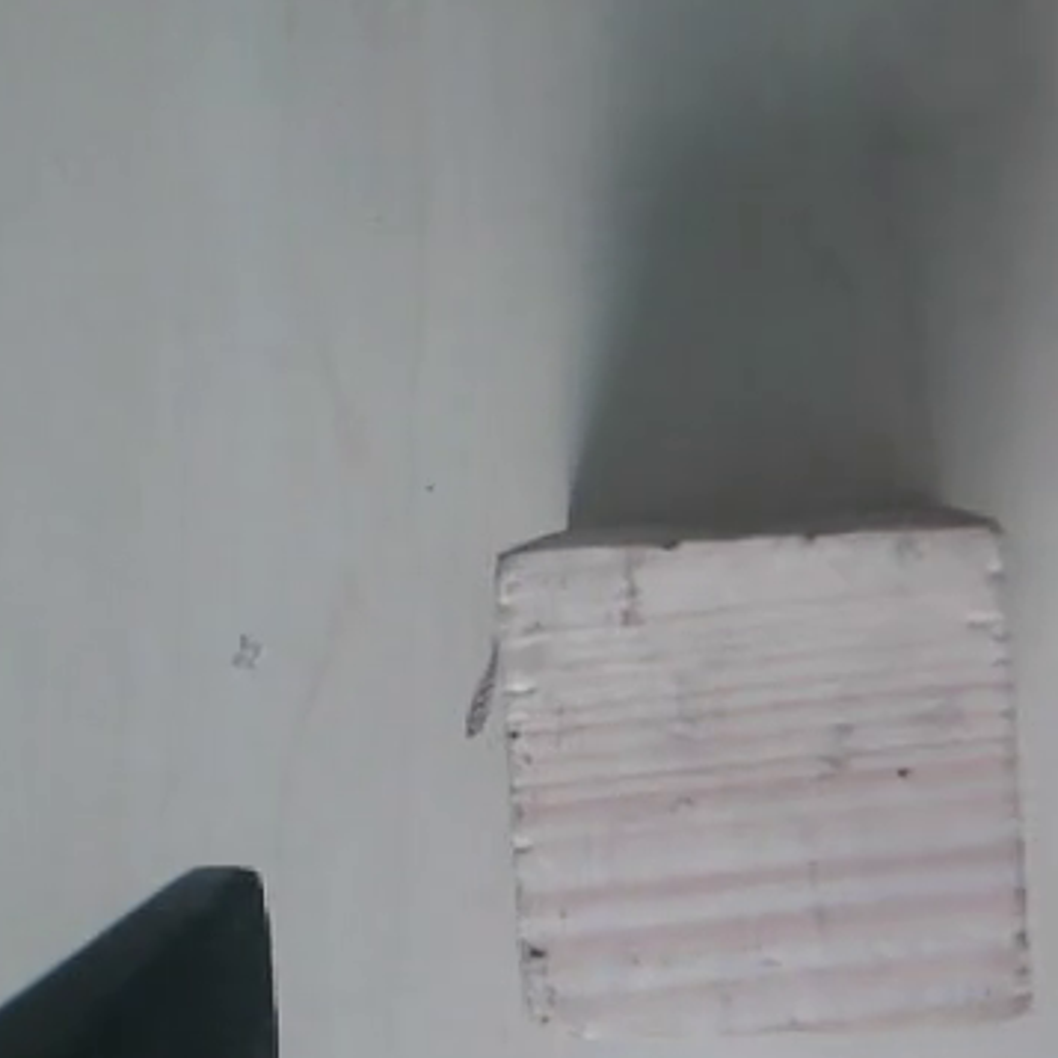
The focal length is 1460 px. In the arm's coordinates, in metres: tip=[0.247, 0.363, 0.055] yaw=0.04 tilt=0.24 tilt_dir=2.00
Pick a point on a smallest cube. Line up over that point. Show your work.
Smallest cube: at (763, 724)
Where the gripper would land: (721, 873)
Gap right in the image ≈ 0.004 m
Gap up in the image ≈ 0.014 m
Image right, in the arm's axes = (cos(yaw), sin(yaw)) = (cos(0.04), sin(0.04)) = (0.999, 0.040)
Image up, in the arm's axes = (-sin(yaw), cos(yaw)) = (-0.040, 0.999)
Move = gap right * image right + gap up * image up = 0.004 * (0.999, 0.040) + 0.014 * (-0.040, 0.999) = (0.003, 0.014) m
Goal = tip + move = (0.247, 0.363) + (0.003, 0.014) = (0.250, 0.377) m
Length of the move = sqrt(0.003^2 + 0.014^2) = 0.014 m
Lined up before moving (within 0.02 m)? 0.014 < 0.02, so yes
